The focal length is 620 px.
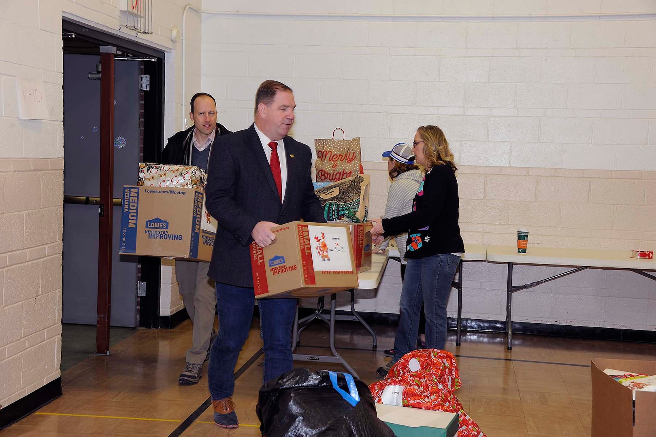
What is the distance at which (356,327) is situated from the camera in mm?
5328

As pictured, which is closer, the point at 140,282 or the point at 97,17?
the point at 97,17

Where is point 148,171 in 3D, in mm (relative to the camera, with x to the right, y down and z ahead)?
(-1020, -269, 3504)

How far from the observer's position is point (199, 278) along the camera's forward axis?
3846mm

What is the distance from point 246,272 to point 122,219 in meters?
1.06

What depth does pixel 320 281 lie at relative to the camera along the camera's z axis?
2455 mm

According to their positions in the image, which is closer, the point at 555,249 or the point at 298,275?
the point at 298,275

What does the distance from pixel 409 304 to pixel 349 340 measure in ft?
3.75

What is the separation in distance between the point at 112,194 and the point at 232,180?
6.15ft

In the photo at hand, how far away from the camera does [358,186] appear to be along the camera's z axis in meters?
3.86

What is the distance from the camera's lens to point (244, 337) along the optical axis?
2898 millimetres

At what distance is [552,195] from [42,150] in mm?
3877

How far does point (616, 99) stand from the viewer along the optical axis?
5.00 m

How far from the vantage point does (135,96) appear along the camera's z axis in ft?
15.8

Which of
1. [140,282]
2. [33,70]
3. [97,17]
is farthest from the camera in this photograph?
[140,282]

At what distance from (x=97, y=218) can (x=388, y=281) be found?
249 centimetres

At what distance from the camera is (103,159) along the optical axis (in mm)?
4164

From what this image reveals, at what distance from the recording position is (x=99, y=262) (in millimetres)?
4250

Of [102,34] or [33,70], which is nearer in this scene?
[33,70]

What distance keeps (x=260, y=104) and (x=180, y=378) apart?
1.88 metres

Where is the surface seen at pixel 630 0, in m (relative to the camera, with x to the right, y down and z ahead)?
(2.42, -1.74, 4.91)

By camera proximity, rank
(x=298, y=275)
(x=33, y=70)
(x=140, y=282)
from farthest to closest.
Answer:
1. (x=140, y=282)
2. (x=33, y=70)
3. (x=298, y=275)

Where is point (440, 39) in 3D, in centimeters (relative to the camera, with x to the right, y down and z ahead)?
(95, -151, 518)
